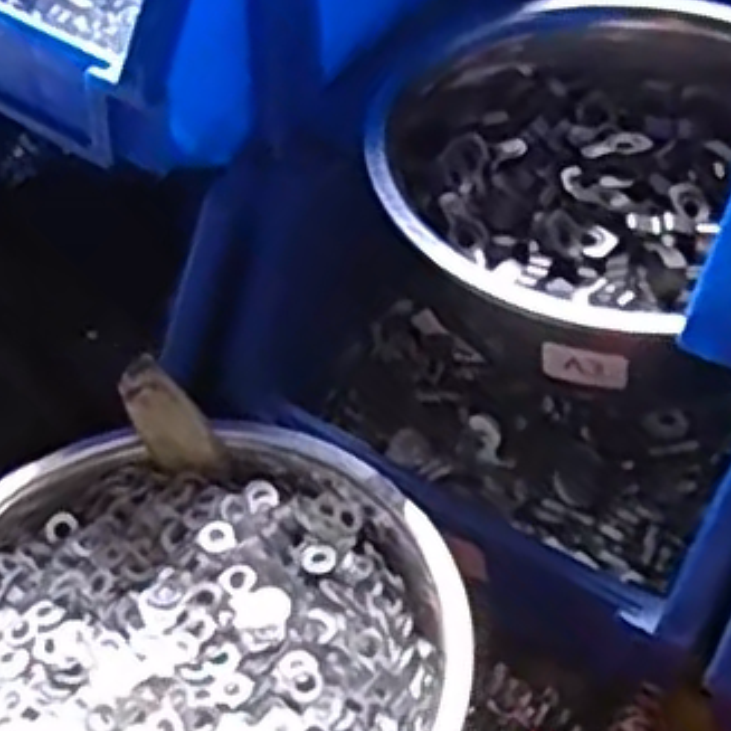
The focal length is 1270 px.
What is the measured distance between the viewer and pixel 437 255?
1.469 feet

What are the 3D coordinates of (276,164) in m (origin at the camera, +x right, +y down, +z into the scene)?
(-0.034, -0.076, 0.472)

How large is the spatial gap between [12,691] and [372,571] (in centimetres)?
12.6

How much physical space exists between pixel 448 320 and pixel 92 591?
20.4 centimetres

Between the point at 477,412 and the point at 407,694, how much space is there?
0.147m

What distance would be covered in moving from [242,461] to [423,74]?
0.575ft

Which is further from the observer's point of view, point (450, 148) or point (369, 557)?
point (450, 148)

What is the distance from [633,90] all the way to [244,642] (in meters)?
0.299

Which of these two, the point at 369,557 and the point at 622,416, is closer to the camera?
the point at 369,557

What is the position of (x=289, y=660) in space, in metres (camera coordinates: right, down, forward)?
(-0.025, 0.096, 0.429)

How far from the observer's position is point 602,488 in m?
0.497

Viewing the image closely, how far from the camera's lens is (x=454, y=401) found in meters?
0.540

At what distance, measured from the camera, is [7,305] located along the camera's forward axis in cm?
52.9

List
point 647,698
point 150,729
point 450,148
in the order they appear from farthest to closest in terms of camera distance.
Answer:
point 450,148 > point 647,698 > point 150,729

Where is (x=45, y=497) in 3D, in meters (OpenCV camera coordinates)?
(-0.118, 0.048, 0.476)

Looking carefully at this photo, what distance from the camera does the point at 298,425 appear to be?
0.494 metres

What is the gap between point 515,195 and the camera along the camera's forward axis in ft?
1.684

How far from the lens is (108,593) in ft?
1.476

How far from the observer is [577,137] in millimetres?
542

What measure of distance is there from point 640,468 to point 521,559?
81 mm

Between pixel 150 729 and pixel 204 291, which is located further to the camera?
pixel 204 291

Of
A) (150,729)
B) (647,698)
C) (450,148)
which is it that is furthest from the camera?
(450,148)

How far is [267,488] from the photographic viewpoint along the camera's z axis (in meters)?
0.481
